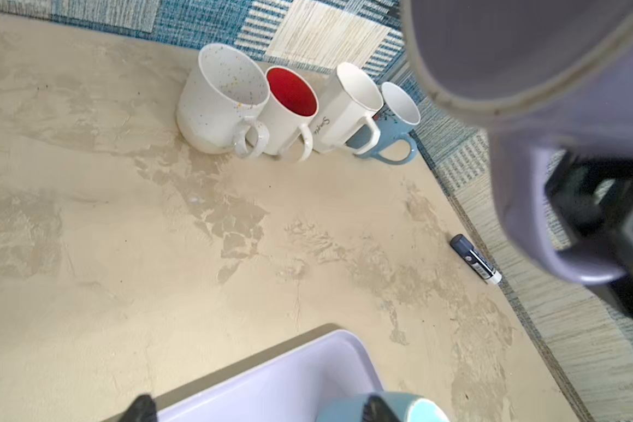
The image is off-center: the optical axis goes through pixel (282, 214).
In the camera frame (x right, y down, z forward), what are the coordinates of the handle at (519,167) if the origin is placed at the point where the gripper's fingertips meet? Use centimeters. (6.0, -5.9, -1.0)
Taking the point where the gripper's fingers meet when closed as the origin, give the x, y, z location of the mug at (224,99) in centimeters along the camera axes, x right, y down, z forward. (-4.0, -15.6, 29.2)
